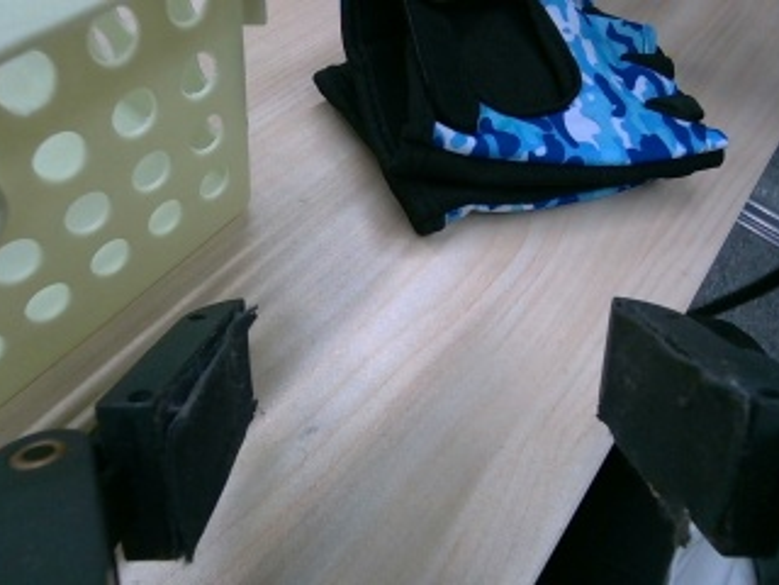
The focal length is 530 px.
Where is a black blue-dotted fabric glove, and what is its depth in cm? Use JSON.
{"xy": [514, 103], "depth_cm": 15.8}
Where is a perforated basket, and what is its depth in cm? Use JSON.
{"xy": [83, 91], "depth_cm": 8.3}
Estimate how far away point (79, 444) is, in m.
0.065
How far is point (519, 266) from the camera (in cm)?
15.7
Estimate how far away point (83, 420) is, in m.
0.117
